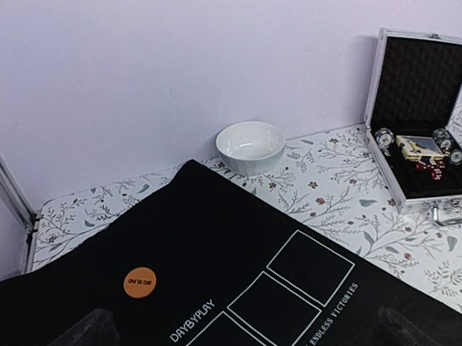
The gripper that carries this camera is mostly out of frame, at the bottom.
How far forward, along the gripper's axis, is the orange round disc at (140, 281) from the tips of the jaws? Roughly 9.1 in.
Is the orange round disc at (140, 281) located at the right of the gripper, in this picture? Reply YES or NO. NO
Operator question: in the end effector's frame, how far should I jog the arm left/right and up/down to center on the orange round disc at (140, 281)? Left 5.6 in / down 8.6 in.
